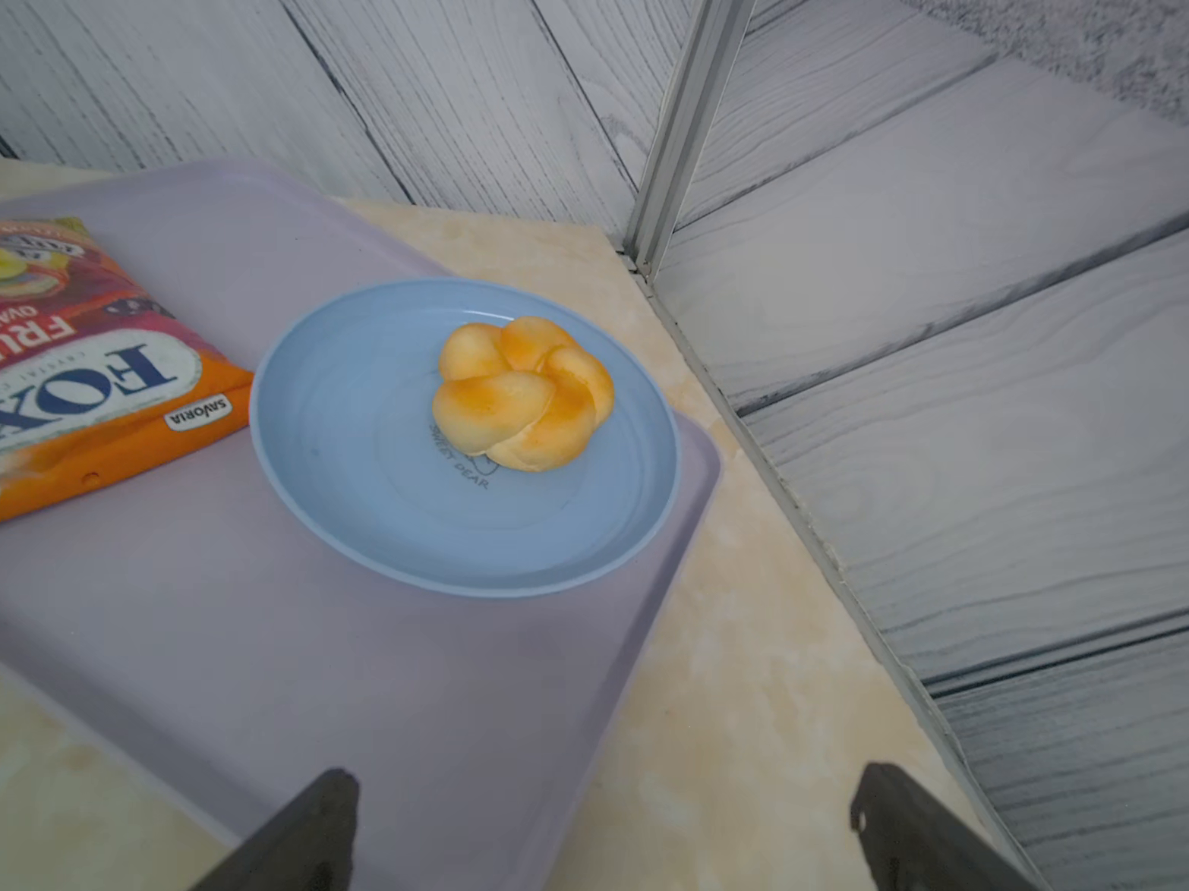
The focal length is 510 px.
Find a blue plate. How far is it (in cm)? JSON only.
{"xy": [465, 526], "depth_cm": 21.4}
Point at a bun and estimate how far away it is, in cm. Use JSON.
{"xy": [525, 396], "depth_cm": 22.2}
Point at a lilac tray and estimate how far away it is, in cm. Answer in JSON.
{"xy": [252, 662], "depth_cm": 17.0}
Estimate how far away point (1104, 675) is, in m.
0.25
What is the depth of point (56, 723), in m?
0.15
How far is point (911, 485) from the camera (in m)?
0.32
